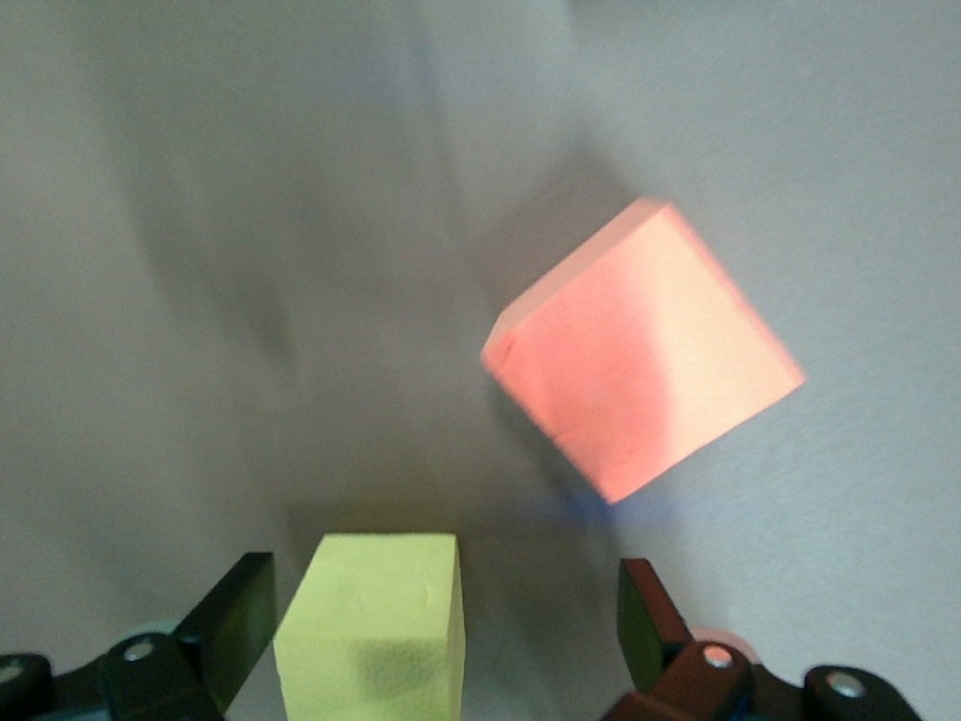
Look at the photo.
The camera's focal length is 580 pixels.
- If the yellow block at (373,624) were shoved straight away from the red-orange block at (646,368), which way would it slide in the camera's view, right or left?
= left
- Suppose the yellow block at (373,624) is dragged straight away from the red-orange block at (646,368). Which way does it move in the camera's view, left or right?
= left
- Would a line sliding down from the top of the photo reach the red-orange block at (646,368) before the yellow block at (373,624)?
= yes
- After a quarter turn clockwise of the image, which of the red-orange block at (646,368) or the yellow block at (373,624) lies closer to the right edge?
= the red-orange block
